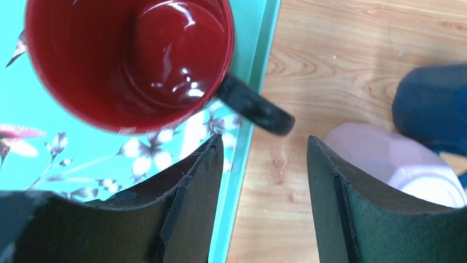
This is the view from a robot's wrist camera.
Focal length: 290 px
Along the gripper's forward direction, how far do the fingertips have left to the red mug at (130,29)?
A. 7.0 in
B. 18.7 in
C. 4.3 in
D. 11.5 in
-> C. 4.3 in
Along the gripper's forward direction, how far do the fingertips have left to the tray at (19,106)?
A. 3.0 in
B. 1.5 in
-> A. 3.0 in
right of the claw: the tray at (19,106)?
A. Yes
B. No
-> B. No
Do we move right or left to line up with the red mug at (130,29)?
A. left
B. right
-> A. left
